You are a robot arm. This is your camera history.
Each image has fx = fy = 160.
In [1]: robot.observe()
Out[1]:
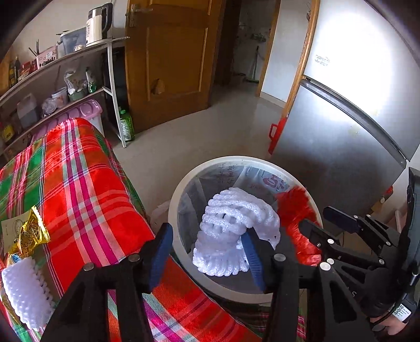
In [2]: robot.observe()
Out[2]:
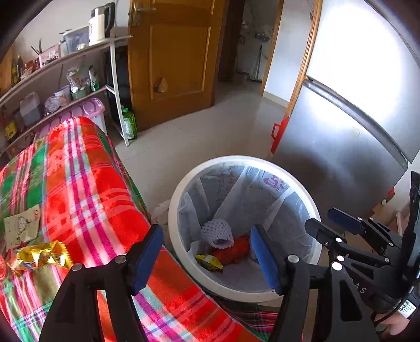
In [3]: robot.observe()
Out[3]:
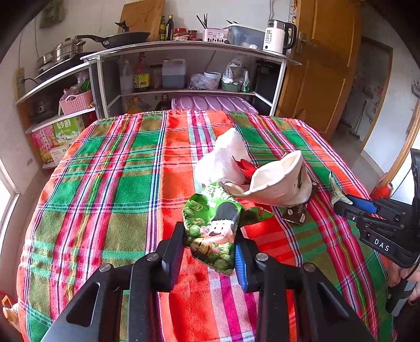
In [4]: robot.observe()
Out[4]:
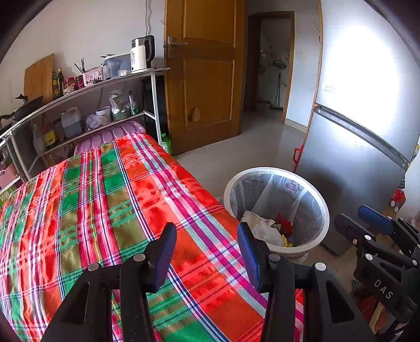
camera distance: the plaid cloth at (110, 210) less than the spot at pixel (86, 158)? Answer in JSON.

{"result": true}

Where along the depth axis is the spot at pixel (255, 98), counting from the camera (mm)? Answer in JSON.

{"result_mm": 2640}

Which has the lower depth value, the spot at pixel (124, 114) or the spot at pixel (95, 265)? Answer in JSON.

{"result": "spot at pixel (95, 265)"}

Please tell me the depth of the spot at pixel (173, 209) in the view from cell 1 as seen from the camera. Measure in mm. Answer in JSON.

{"result_mm": 209}

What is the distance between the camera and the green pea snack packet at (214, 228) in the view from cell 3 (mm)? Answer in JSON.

{"result_mm": 97}

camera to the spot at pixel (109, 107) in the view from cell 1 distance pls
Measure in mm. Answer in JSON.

{"result_mm": 942}

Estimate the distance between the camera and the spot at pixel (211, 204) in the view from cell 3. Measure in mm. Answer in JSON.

{"result_mm": 114}

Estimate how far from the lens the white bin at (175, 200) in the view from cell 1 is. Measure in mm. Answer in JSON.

{"result_mm": 219}

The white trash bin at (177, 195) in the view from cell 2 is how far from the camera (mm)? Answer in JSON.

{"result_mm": 227}

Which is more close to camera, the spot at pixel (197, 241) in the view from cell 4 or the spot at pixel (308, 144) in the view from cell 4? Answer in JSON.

{"result": "spot at pixel (197, 241) in the view from cell 4"}

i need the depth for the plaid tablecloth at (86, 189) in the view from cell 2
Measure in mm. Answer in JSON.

{"result_mm": 157}

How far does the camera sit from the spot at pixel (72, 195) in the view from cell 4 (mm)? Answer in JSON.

{"result_mm": 247}

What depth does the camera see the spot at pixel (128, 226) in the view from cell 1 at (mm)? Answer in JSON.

{"result_mm": 139}

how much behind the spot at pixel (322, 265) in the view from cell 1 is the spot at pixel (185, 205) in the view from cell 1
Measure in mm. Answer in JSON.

{"result_mm": 182}

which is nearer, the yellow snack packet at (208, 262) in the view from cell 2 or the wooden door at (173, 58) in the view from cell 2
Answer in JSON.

{"result": "yellow snack packet"}

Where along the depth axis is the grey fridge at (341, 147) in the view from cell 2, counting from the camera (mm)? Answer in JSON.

{"result_mm": 385}

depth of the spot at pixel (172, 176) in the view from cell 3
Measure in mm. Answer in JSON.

{"result_mm": 192}

